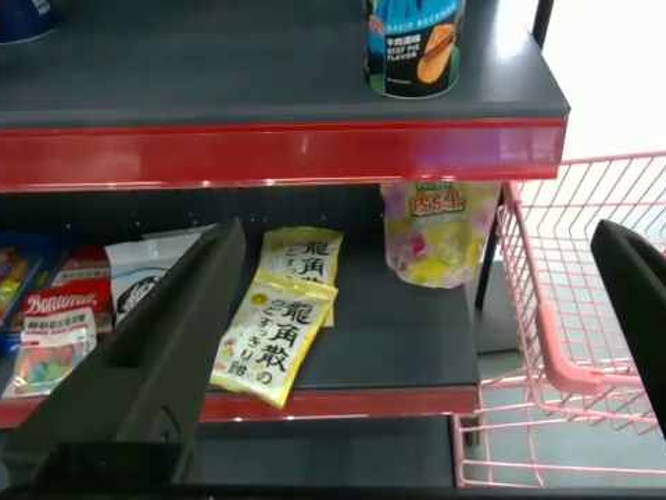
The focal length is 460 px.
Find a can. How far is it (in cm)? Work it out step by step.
Pixel: (415, 27)
Endpoints: (368, 49), (459, 49)
Apparent size = 459 − 368 = 91 px
Physical size ≈ 5.7 cm
Distance from the camera = focal length × physical size / apparent size = 460 × 5.7 / 91 = 28.8 cm
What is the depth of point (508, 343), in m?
1.19
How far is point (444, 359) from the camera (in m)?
0.64
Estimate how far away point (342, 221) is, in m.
0.77
